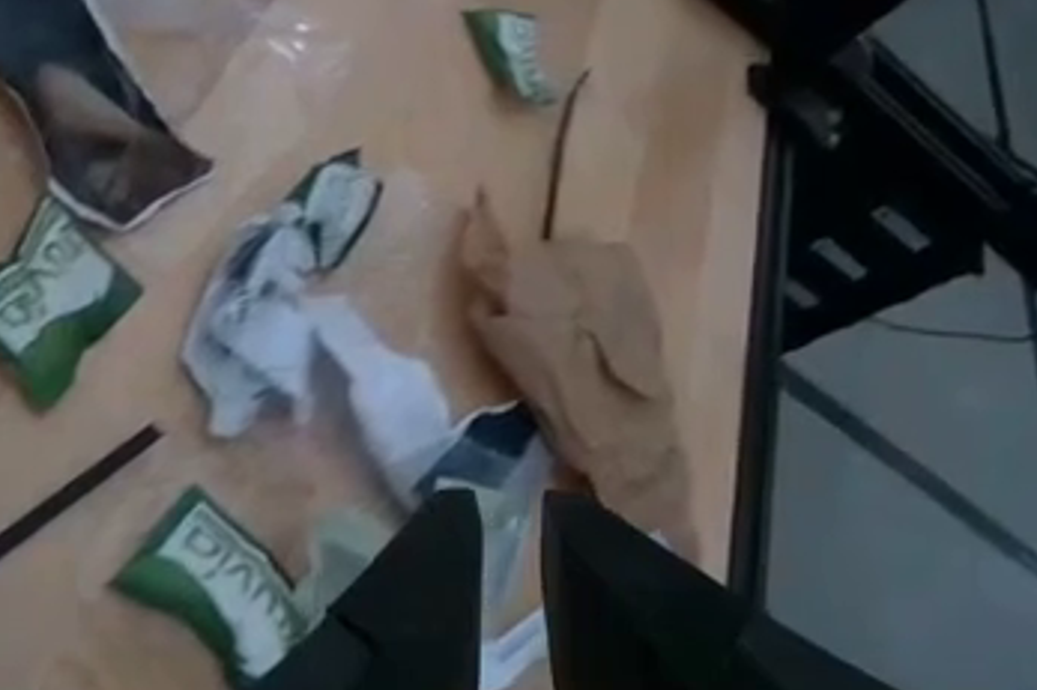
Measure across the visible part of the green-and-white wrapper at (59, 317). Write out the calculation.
Real size: about 3.0 cm
Edge pixels: (4, 267), (90, 345)
Size in the image = sqrt((90 - 4)^2 + (345 - 267)^2) = 116 px
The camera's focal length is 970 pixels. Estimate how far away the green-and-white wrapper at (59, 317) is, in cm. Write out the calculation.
Distance = focal length * real size / size in the image = 970 * 3.0 / 116 = 25.1 cm
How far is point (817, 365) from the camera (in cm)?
187.7
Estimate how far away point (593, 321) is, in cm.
35.3
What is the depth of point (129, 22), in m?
0.312
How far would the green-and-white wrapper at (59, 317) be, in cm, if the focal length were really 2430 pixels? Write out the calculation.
Distance = focal length * real size / size in the image = 2430 * 3.0 / 116 = 62.8 cm
